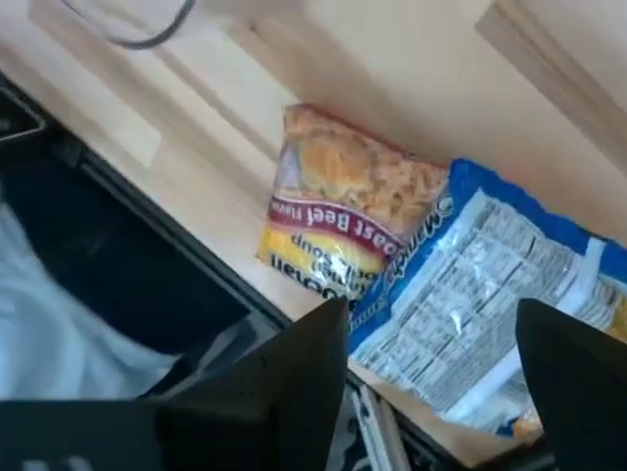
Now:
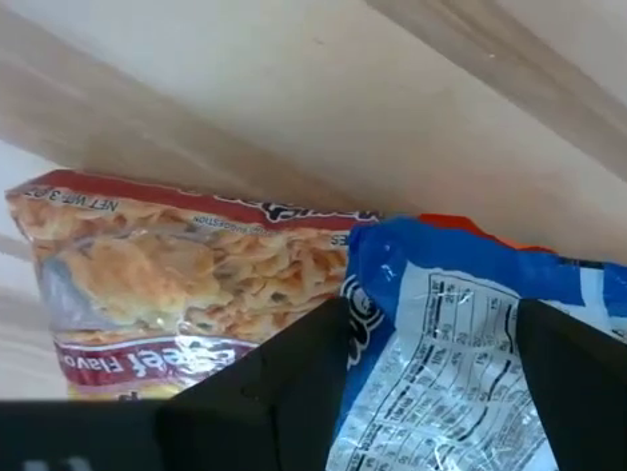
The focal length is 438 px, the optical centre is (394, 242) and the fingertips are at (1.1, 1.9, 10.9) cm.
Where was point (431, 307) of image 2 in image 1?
[484, 213]
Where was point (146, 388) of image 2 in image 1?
[307, 234]
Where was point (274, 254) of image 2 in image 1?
[403, 170]
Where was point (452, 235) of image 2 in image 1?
[510, 187]
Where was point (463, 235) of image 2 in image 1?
[517, 190]
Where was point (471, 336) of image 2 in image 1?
[502, 238]
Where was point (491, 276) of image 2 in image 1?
[527, 216]
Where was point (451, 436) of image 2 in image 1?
[473, 307]
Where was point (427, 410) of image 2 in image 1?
[464, 280]
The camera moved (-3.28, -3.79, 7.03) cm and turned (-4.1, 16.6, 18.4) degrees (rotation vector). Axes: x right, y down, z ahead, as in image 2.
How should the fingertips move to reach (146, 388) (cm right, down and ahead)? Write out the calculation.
Match in image 1: (307, 234)
Lens distortion: small
Without the rotation = (307, 234) rotated by (4.1, -16.6, -18.4) degrees = (162, 253)
Disparity in y = 253 - 388 = -135 px
Pixels from centre = 253 - 242 = 11 px
Depth = (focal length * move down - pixels from centre * move ahead) / disparity = (438 * (-3.79) - 11 * 7.03) / (-135) = (-1660.02 - 77.33) / (-135) = -1737.35 / (-135) = 12.9 cm
Right of the camera = (x - centre x) * depth / focal length = (146 - 394) * 12.9 / 438 = -7.3 cm
Down from the camera = (y - centre y) * depth / focal length = (388 - 242) * 12.9 / 438 = 4.3 cm
From the fingertips = (right, down, depth) - fingertips = (-7.3, 4.3, 12.9) - (1.1, 1.9, 10.9) = (-8.4, 2.4, 2.0) cm
Between the fingers? no
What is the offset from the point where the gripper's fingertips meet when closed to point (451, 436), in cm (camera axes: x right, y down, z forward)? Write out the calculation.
Match in image 1: (473, 307)
Lens distortion: small
Without the rotation = (473, 307) rotated by (4.1, -16.6, -18.4) degrees = (358, 267)
Disparity in y = 267 - 436 = -169 px
Pixels from centre = 267 - 242 = 25 px
Depth = (focal length * move down - pixels from centre * move ahead) / disparity = (438 * (-3.79) - 25 * 7.03) / (-169) = (-1660.02 - 175.75) / (-169) = -1835.77 / (-169) = 10.9 cm
Right of the camera = (x - centre x) * depth / focal length = (451 - 394) * 10.9 / 438 = 1.4 cm
Down from the camera = (y - centre y) * depth / focal length = (436 - 242) * 10.9 / 438 = 4.8 cm
From the fingertips = (right, down, depth) - fingertips = (1.4, 4.8, 10.9) - (1.1, 1.9, 10.9) = (0.3, 2.9, 0.0) cm
Between the fingers? no
